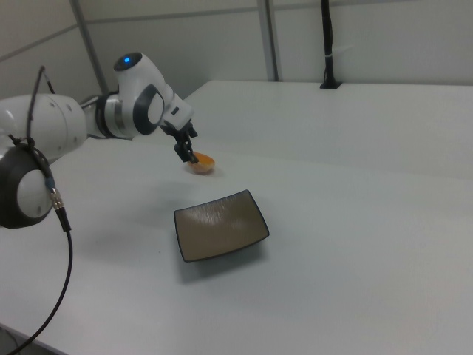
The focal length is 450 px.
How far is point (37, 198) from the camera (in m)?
0.626
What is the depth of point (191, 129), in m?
1.251
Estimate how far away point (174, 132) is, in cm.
113.2
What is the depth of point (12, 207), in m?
0.605
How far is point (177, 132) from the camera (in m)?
1.138
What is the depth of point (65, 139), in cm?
75.2
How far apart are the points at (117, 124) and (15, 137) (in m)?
0.313
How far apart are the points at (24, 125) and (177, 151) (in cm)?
49.6
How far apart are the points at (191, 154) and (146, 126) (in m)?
0.230
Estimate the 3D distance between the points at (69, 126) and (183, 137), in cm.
43.5
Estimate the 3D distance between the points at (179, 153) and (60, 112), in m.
0.438
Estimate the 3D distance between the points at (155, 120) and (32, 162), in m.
0.382
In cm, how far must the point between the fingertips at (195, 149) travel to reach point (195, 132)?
4.8
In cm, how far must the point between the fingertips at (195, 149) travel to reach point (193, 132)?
4.9
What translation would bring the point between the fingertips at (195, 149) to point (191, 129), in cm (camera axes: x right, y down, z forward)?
-1.2, -5.4, -0.1
